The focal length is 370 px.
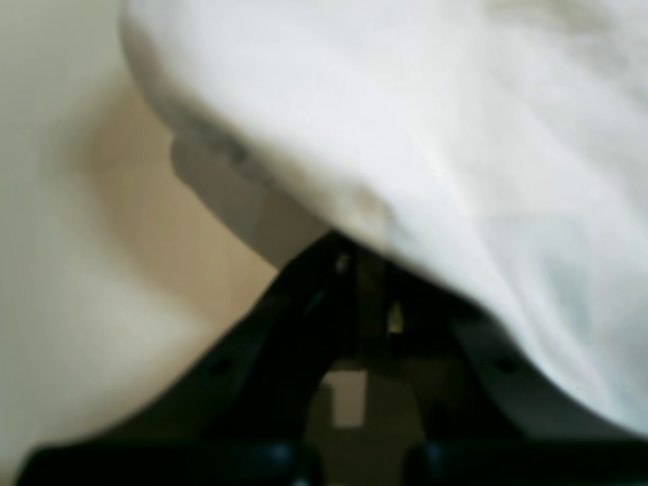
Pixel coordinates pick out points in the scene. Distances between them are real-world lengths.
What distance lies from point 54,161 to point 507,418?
13.2 cm

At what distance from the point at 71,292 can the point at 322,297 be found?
76mm

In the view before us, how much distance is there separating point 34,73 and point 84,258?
0.187ft

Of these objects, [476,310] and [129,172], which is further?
[129,172]

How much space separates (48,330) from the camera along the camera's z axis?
111 mm

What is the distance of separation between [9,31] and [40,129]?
32mm

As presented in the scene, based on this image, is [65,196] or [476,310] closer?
[476,310]

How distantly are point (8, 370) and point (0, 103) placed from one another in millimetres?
76

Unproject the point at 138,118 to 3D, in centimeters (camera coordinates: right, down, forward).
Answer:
(-5.5, -3.8, 11.8)

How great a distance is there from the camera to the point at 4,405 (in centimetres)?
11.0

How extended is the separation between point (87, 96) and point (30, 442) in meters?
0.10

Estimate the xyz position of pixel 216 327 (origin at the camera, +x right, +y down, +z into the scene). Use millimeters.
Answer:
(-31, 25, 110)

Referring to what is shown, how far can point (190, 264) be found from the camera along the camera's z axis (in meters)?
0.11

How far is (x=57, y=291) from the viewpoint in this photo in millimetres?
112

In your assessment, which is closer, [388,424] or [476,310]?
[476,310]

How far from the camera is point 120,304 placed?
11.1 cm

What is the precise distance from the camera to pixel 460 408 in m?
0.07

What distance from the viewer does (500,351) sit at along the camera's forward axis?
0.208ft

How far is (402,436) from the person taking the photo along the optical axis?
10.9 centimetres

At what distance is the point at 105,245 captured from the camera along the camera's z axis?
113 millimetres

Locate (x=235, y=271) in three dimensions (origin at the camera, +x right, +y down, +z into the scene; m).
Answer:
(-0.026, 0.009, 0.113)
